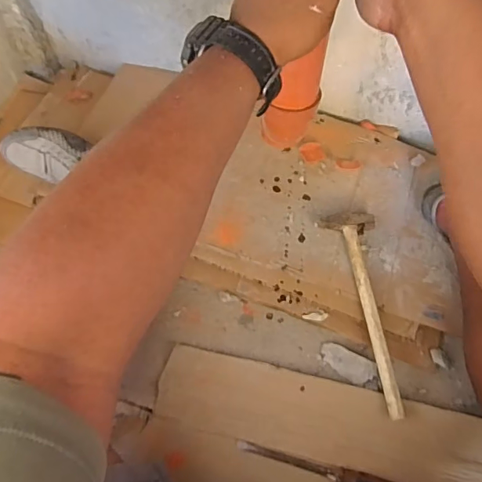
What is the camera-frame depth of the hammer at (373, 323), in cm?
68.9
